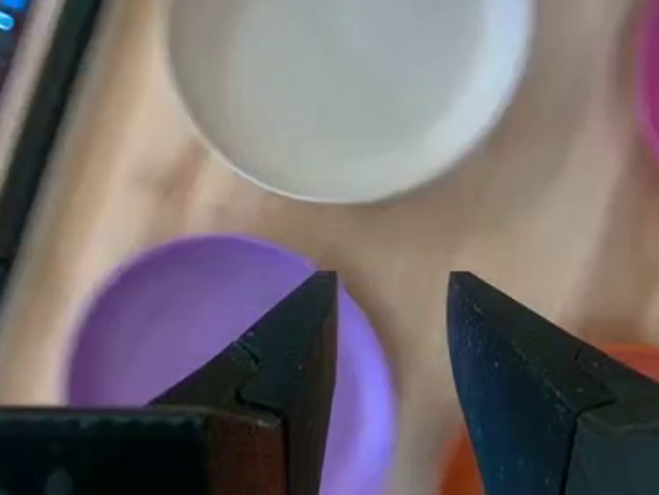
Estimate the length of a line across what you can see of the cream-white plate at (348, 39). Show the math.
Actual size ≈ 19.5 cm
Edges: (168, 41), (528, 41)
Size in pixels = 528 − 168 = 360 px
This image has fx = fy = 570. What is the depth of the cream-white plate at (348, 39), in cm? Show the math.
Distance = focal length × actual size / size in pixels = 570 × 19.5 / 360 = 30.9 cm
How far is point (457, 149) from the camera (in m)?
0.293
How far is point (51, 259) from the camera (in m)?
0.361
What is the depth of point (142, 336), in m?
0.341
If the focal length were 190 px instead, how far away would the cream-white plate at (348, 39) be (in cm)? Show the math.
Distance = focal length × actual size / size in pixels = 190 × 19.5 / 360 = 10.3 cm
